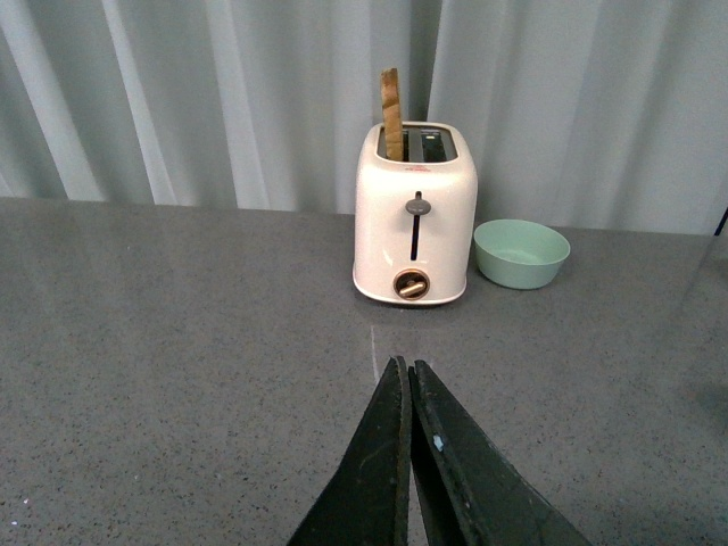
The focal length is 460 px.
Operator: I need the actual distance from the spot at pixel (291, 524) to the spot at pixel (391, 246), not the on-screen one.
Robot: 27.4 cm
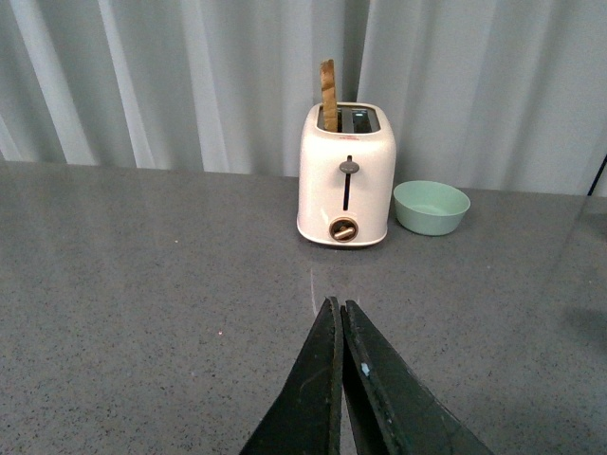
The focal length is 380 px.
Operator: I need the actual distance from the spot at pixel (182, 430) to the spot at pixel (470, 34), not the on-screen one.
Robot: 67.4 cm
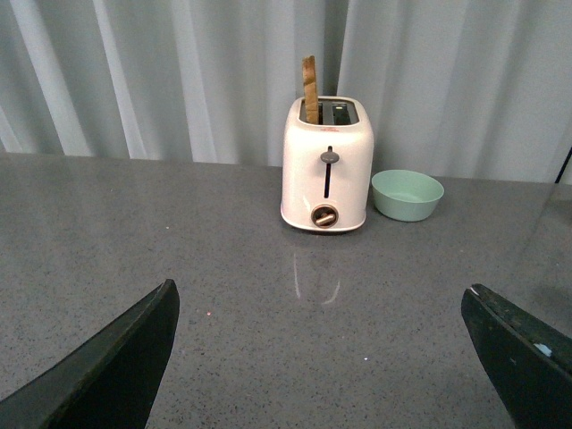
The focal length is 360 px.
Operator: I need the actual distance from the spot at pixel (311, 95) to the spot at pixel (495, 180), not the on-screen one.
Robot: 46.6 cm
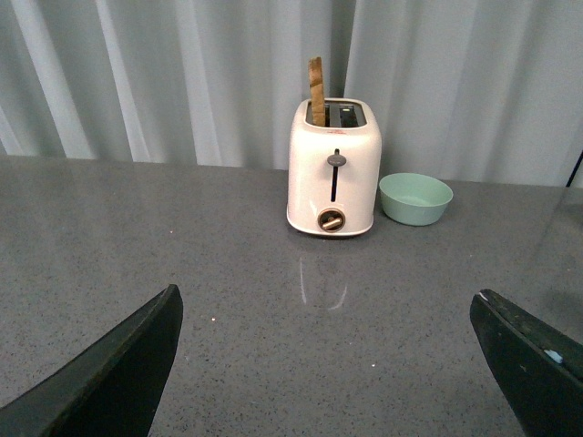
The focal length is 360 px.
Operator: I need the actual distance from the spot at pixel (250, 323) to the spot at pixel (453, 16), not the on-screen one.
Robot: 57.7 cm
